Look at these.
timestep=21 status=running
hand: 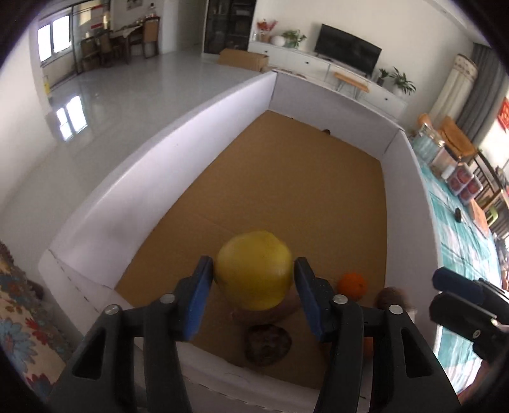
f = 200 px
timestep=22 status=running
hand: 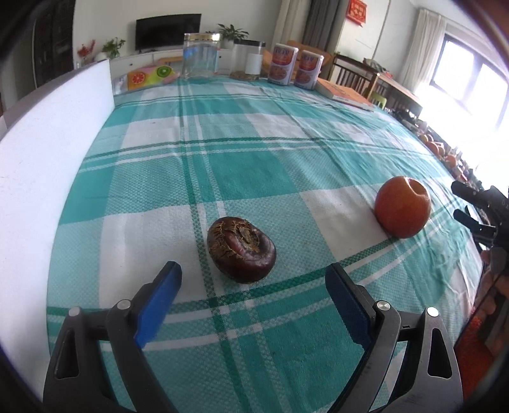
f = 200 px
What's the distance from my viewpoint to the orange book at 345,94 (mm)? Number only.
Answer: 487
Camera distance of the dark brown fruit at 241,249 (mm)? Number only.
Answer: 109
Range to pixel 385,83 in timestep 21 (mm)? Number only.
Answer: 1796
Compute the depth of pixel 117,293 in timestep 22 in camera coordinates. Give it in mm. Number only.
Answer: 98
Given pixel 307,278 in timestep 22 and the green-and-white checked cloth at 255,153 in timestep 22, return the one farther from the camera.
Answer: green-and-white checked cloth at 255,153 in timestep 22
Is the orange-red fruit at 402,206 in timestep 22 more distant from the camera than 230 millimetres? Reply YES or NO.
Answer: NO
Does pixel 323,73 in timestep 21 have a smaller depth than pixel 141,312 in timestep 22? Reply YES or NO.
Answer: NO
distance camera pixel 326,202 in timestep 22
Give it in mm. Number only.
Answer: 185
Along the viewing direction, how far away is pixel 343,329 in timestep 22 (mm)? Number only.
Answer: 108
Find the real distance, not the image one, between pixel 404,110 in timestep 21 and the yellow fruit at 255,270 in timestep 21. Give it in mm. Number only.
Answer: 3107
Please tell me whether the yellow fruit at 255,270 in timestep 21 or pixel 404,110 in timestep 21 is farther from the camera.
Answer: pixel 404,110 in timestep 21
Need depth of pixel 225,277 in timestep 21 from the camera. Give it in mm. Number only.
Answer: 88
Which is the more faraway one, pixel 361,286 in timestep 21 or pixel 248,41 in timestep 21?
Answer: pixel 248,41 in timestep 21
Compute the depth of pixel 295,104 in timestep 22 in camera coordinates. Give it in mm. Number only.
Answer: 367
